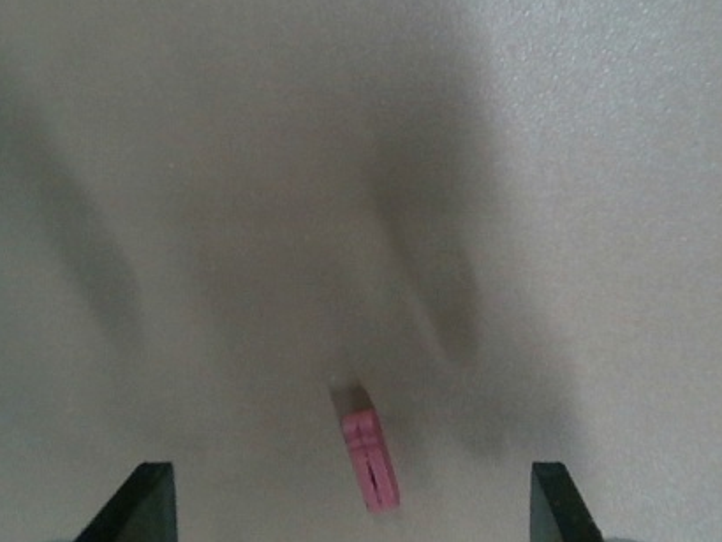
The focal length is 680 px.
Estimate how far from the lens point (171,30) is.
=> It's 15.4 centimetres away.
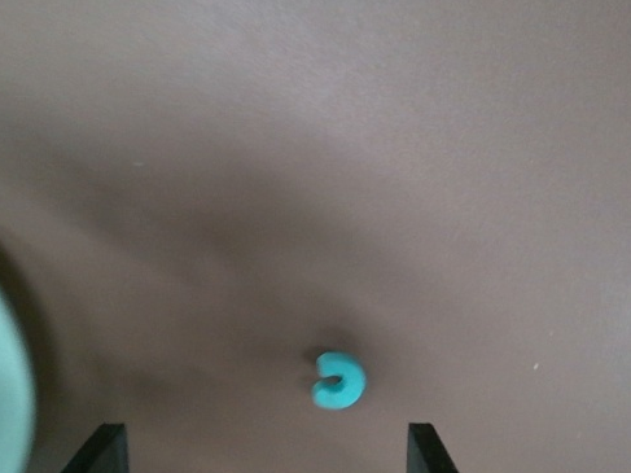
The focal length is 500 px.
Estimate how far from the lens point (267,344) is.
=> It's 22.5 centimetres away.
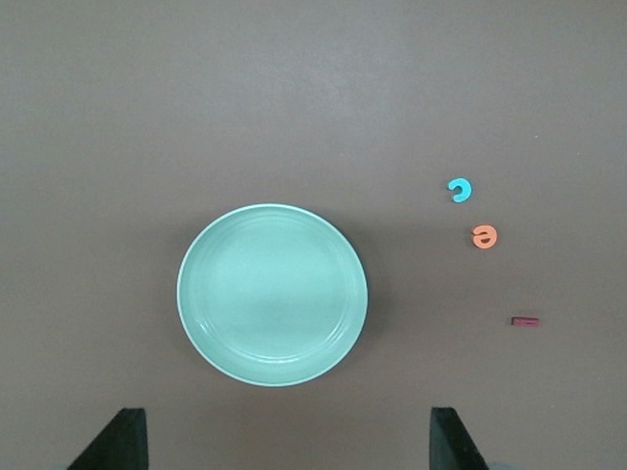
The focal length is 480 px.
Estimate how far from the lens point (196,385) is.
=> It's 55.0 centimetres away.
